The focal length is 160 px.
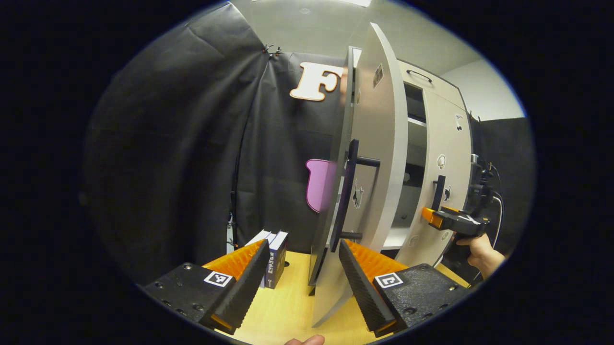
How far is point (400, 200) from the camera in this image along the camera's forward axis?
24.23 inches

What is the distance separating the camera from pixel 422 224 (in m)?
0.328

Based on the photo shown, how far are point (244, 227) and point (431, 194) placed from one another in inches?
30.34

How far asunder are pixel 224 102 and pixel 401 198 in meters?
0.888

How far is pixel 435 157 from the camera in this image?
31.7cm

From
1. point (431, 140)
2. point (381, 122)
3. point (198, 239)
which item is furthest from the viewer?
point (198, 239)

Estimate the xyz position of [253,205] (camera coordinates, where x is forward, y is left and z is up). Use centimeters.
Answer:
(66.8, 24.8, -16.2)

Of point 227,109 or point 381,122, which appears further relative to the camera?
point 227,109

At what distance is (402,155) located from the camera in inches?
4.48

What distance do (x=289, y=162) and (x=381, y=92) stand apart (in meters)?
0.589

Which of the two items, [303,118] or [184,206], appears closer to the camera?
[184,206]

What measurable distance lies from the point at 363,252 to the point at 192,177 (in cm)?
56.4

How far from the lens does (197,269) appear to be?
2.40 inches

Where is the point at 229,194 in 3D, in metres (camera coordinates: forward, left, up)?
(0.603, 0.337, -0.100)

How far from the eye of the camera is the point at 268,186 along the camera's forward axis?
70.4cm

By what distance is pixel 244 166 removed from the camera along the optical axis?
64.1 cm

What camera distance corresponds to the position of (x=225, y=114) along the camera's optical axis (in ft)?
1.635

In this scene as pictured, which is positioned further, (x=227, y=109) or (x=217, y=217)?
(x=217, y=217)

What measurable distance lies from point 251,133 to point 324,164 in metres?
0.372

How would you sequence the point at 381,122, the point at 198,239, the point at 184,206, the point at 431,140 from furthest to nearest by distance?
the point at 198,239
the point at 184,206
the point at 431,140
the point at 381,122

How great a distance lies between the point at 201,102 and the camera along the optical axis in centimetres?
36.0

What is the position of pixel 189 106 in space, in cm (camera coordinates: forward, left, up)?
(32.2, 36.2, 24.0)

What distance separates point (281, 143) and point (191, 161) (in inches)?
16.10
